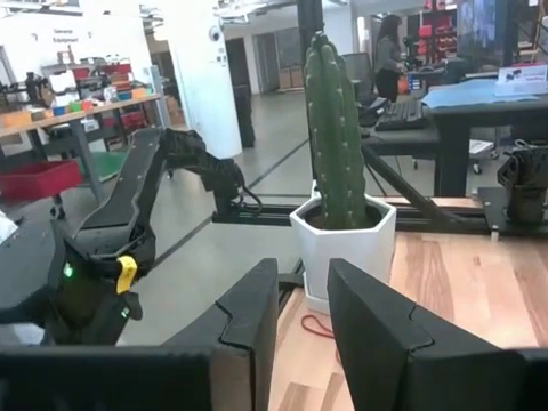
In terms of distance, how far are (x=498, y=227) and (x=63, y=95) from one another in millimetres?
4136

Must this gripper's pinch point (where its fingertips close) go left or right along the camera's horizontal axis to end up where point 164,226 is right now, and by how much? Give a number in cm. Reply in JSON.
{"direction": "left", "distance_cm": 96.2}

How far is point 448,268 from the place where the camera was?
60.0 centimetres

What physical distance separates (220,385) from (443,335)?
43mm

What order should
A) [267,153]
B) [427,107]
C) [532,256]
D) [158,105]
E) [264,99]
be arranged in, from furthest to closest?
[264,99], [267,153], [158,105], [427,107], [532,256]

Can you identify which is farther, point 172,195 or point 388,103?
point 172,195

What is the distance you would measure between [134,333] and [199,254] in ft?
2.740

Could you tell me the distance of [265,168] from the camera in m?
4.314

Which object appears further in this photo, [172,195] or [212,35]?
[212,35]

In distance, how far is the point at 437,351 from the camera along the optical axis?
0.189ft

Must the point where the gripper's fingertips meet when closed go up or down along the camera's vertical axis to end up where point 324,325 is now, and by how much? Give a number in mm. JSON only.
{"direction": "down", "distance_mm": 146}

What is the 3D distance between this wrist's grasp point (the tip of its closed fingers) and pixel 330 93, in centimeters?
38.5

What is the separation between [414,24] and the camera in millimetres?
3657

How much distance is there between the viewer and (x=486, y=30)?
108.0 cm

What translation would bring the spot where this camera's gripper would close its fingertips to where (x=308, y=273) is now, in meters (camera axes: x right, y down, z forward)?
(0.040, 0.077, 0.420)

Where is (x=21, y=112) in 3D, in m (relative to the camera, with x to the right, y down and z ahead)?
(-1.900, -0.699, 2.742)

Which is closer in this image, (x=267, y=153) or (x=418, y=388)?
(x=418, y=388)

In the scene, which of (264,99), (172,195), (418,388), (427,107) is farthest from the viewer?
(264,99)

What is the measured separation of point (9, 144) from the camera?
340.3 cm

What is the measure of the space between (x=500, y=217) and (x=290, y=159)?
12.671 feet

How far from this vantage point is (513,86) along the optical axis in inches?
43.68

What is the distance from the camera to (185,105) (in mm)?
4529

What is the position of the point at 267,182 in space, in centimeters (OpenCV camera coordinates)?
(-6.7, -23.8, 380.4)

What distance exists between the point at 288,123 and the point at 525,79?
4458 millimetres

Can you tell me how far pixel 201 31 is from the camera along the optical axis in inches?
169.94

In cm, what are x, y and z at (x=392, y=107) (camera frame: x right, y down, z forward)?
(47.8, -39.6, 151.5)

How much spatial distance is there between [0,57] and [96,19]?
1.150 m
